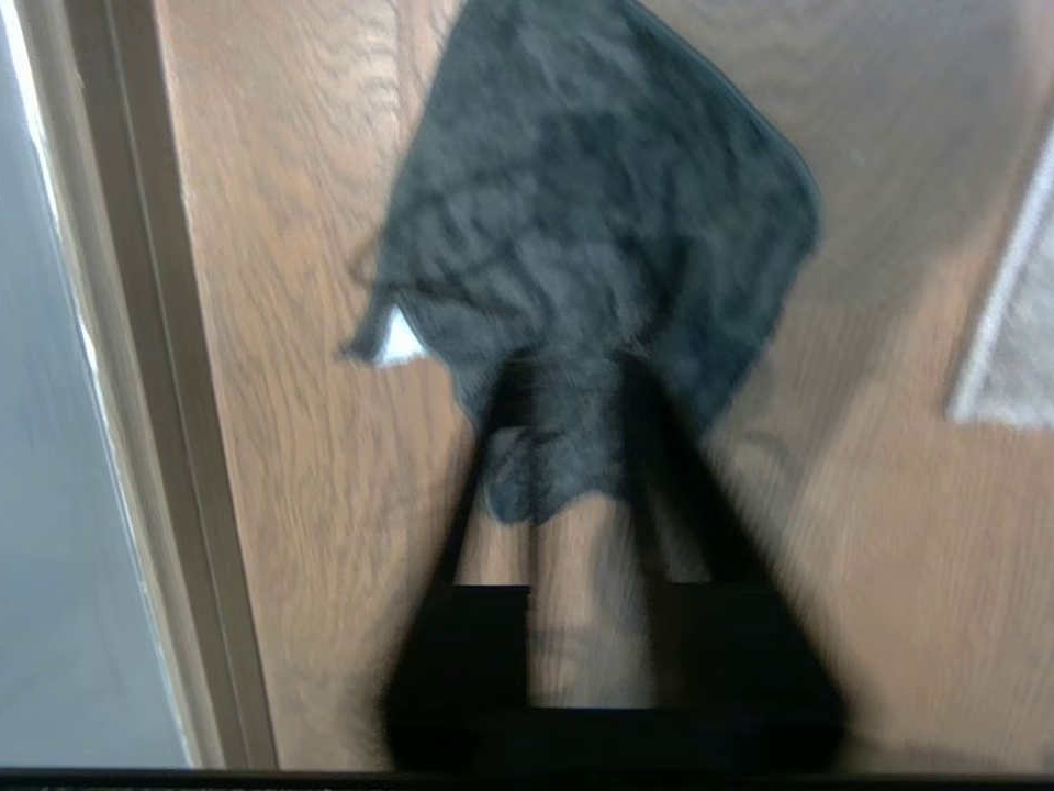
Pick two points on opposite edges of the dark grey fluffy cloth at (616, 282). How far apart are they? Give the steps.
True size ≈ 19.9 cm
Edge pixels: (396, 181), (762, 350)
Size in the image = √((762 − 396)² + (350 − 181)²) = 403 px
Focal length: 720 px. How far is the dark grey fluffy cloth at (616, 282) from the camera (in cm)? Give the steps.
Depth = focal length × true size / size in the image = 720 × 19.9 / 403 = 35.6 cm
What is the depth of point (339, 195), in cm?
36.0
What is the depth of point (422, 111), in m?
0.334
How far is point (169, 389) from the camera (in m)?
0.384
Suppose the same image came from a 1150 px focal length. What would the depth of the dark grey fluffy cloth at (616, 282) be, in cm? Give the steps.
Depth = focal length × true size / size in the image = 1150 × 19.9 / 403 = 56.8 cm
